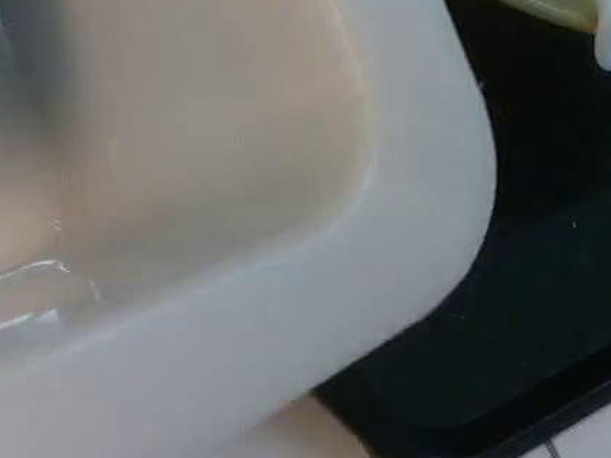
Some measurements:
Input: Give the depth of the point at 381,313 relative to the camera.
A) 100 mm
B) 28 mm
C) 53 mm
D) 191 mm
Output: D
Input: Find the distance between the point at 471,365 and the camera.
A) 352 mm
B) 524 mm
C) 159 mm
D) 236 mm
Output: A
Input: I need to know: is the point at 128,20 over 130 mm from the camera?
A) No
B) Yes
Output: B
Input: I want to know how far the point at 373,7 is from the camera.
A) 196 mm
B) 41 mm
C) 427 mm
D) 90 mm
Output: A
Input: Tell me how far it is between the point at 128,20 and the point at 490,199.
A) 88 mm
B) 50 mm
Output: A
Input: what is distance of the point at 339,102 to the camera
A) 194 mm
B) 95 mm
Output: A
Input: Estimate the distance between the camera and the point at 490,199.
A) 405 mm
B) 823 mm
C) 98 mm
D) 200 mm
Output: D
